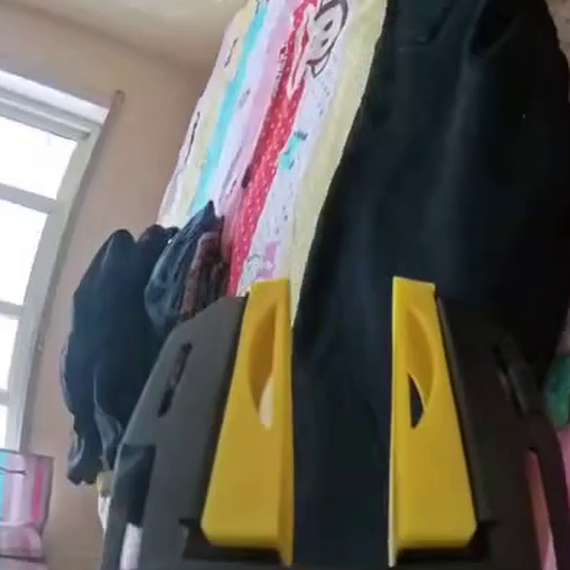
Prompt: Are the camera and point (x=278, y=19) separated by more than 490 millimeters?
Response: Yes.

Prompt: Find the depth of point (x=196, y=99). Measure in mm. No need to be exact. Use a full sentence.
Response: Looking through the camera, point (x=196, y=99) is about 1690 millimeters away.

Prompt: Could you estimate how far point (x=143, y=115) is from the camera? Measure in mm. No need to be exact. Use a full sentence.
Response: Point (x=143, y=115) sits 1605 millimeters from the camera.

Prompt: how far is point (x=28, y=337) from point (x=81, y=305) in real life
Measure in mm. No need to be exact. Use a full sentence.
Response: The 3D distance between point (x=81, y=305) and point (x=28, y=337) comes to 1260 millimeters.

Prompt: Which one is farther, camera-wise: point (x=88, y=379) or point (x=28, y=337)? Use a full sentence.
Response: Of point (x=88, y=379) and point (x=28, y=337), the one sitting further away is point (x=28, y=337).

